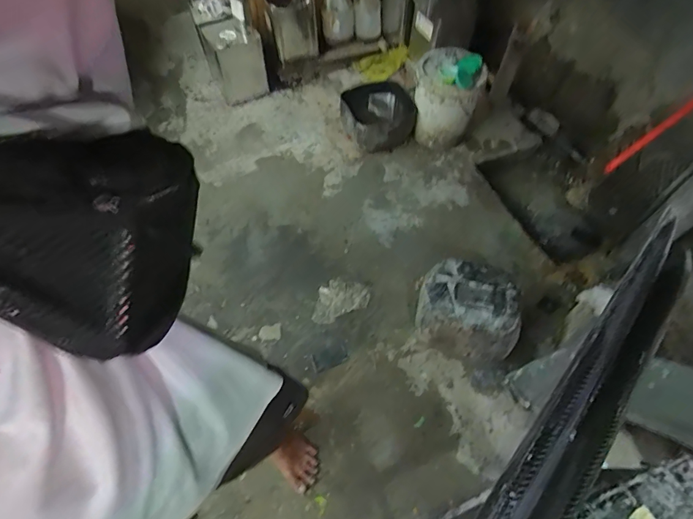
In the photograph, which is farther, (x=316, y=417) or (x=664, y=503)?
(x=316, y=417)

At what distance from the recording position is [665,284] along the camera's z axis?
1.660 feet

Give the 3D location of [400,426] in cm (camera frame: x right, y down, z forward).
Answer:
(16.4, 51.2, 122.9)

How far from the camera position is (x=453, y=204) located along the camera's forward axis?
1.65 m

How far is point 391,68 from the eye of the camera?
2014mm

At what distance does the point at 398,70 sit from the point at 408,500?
1.83 meters

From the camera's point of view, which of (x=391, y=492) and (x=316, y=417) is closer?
(x=391, y=492)

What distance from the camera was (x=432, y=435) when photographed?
120.5 centimetres

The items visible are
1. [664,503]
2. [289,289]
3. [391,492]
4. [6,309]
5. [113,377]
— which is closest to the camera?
[6,309]

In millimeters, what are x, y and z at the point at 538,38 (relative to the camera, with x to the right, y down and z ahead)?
(830, -957, 1738)

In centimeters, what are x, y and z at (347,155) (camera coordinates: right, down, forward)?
(0.4, -46.1, 177.7)

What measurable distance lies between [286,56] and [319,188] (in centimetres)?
74.5

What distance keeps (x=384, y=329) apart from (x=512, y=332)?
41.3 cm

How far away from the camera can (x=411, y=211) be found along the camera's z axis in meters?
1.66

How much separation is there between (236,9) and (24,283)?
184.4cm

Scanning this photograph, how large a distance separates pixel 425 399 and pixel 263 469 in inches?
20.66

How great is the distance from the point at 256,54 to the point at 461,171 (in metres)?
1.07

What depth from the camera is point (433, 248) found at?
1.54 metres

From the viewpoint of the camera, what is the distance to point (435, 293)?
1277 millimetres

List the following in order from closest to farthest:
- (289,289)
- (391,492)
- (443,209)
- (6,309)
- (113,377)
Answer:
(6,309), (113,377), (391,492), (289,289), (443,209)

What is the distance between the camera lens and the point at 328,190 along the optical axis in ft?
5.53

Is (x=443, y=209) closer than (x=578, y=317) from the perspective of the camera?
No

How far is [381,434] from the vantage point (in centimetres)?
122.1
